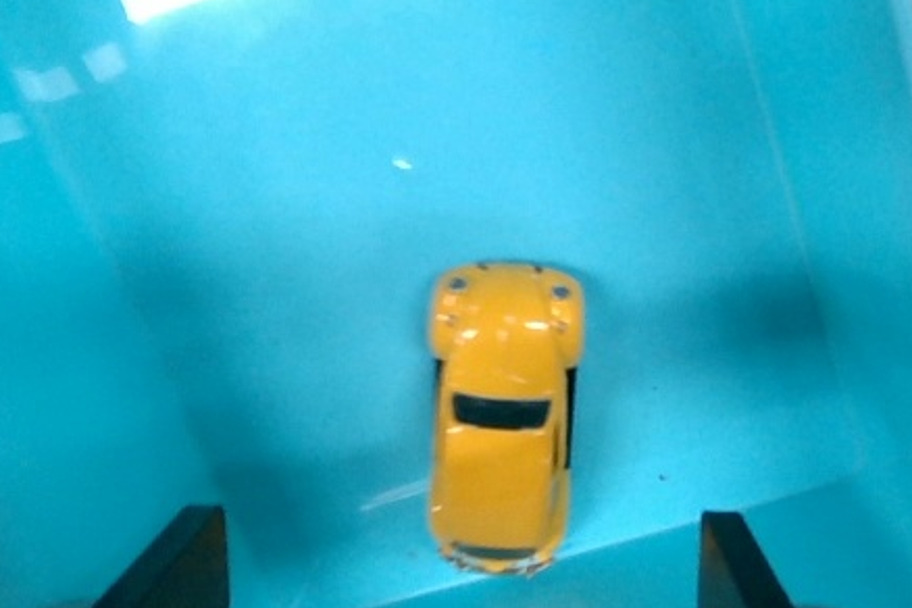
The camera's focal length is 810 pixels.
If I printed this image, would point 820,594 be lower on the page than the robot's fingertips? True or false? True.
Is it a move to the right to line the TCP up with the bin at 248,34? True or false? False.
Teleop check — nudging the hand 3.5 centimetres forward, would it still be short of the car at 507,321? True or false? True.
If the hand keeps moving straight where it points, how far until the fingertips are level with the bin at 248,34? 9.6 centimetres.
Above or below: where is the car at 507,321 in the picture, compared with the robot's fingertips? Above.
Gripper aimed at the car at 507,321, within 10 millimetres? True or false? False.
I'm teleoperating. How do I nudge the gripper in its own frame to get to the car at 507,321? Right 0.7 centimetres; up 2.5 centimetres; forward 8.2 centimetres.
